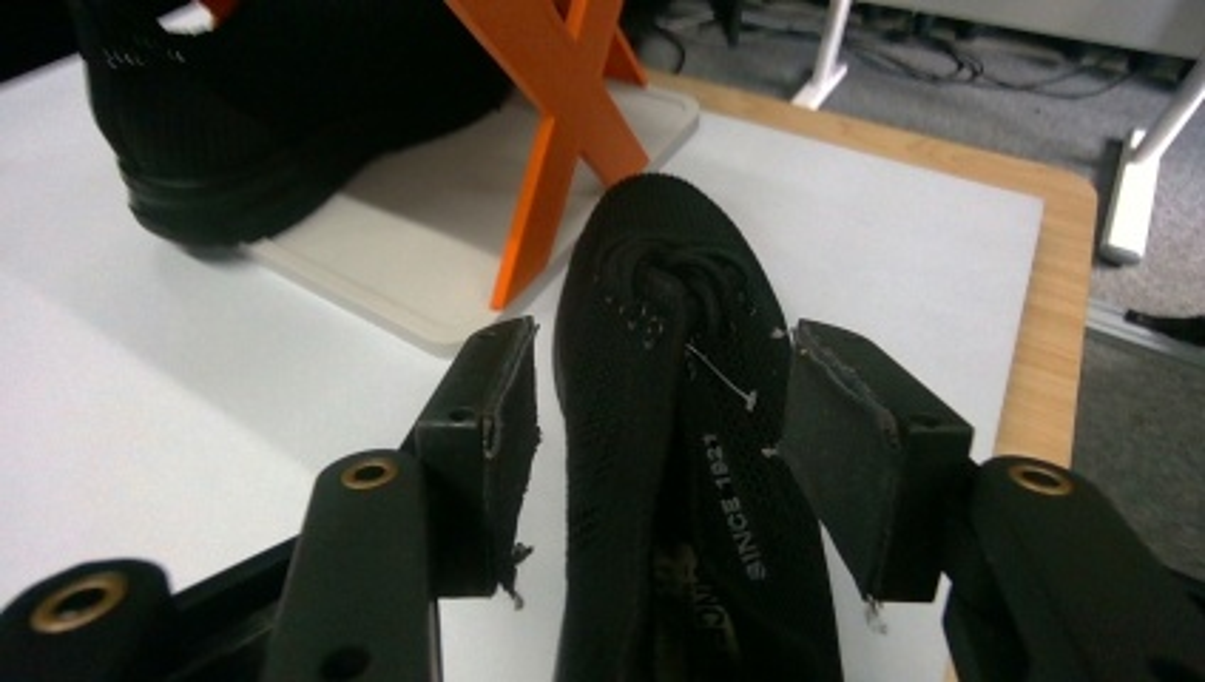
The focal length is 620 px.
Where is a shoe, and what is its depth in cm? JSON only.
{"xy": [248, 109], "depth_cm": 31.5}
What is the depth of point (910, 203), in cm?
35.5
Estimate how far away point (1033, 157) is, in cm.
141.3
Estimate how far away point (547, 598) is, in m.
0.218
